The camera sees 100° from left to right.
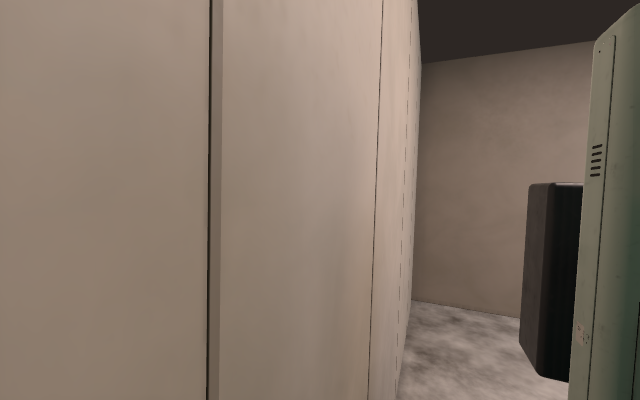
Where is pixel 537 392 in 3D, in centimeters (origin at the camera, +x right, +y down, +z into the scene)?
(130.2, 115.3, 162.2)

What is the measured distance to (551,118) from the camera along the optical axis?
95.31 inches

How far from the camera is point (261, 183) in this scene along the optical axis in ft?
0.71

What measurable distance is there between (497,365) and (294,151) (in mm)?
2348

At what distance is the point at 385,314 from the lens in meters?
0.96

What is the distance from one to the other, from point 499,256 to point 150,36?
312.8cm

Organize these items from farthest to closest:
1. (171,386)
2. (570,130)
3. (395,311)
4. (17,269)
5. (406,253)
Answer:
(570,130) → (406,253) → (395,311) → (171,386) → (17,269)

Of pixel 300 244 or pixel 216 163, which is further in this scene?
pixel 300 244

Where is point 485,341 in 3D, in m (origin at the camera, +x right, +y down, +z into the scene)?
(1.319, 1.128, 2.159)

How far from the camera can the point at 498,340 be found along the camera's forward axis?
2.18 meters

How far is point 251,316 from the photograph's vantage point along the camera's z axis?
0.21 meters

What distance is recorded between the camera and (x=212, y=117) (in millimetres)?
163

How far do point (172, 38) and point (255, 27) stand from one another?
0.270 ft

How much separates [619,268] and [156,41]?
1.422 feet

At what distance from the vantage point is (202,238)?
6.41 inches

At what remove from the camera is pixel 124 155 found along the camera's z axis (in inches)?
4.70

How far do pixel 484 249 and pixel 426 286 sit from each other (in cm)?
68.1

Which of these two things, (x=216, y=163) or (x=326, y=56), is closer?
(x=216, y=163)

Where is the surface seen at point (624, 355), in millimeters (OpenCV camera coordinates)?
(307, 157, 273)

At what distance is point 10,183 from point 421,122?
308.0 cm

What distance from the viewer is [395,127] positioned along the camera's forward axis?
0.99 meters

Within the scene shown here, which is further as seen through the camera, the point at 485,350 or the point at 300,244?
the point at 485,350

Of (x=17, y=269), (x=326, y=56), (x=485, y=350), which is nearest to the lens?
(x=17, y=269)
